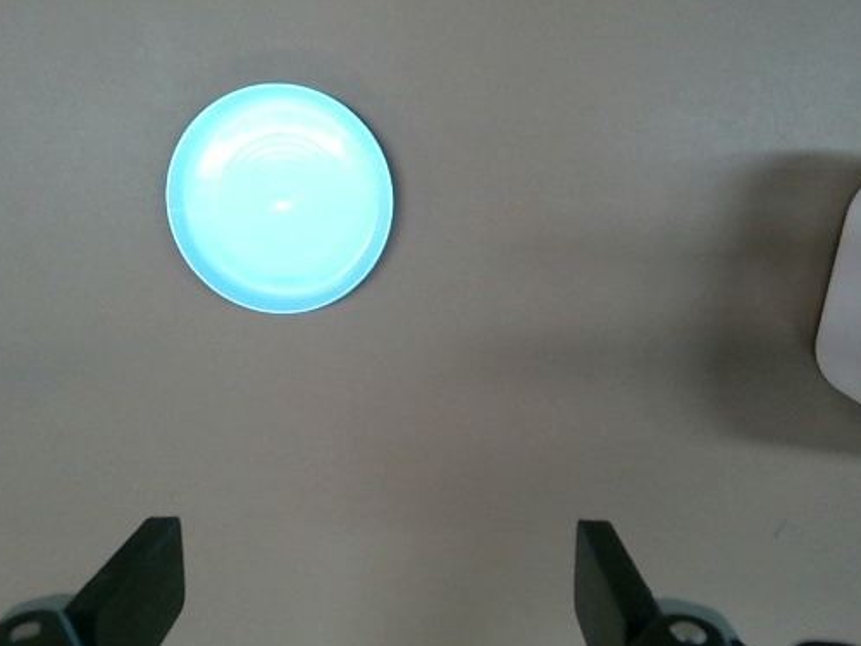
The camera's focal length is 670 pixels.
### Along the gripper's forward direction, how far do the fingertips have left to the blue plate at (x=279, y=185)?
0.403 metres

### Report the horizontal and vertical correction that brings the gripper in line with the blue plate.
Left by 0.107 metres; up by 0.127 metres

